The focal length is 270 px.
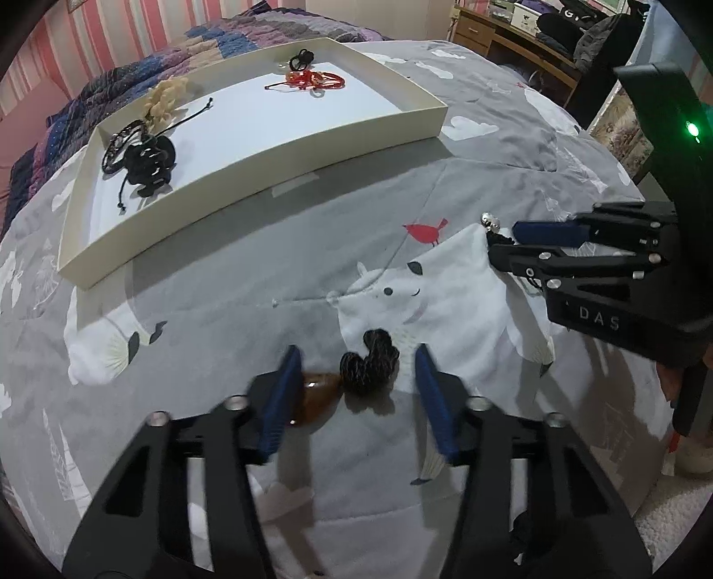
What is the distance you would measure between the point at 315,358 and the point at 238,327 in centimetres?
4.5

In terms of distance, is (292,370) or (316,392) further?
(316,392)

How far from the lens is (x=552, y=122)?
0.276m

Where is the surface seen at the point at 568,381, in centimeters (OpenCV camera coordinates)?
(13.9, 6.4, 13.3)

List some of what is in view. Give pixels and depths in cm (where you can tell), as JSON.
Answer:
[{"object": "wooden desk", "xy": [511, 31]}, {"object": "red bracelet", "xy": [311, 80]}, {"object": "knotted dark cord", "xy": [357, 379]}, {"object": "cream tray", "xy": [249, 174], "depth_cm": 15.4}]

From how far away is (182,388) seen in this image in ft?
0.389

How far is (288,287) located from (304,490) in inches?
4.22

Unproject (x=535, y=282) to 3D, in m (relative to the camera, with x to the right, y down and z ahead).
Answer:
(0.120, -0.001, 0.156)

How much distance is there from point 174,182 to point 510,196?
27.4cm

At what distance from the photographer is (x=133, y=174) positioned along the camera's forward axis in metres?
0.145

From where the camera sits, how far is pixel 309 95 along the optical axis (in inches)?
9.17

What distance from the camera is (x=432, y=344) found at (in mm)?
139

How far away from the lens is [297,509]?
0.099 metres

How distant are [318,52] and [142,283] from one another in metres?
0.346

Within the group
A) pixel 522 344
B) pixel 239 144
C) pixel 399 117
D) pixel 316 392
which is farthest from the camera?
pixel 239 144

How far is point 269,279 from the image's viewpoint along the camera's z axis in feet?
0.485

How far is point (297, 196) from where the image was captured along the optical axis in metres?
0.173

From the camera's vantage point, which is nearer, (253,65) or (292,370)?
(292,370)
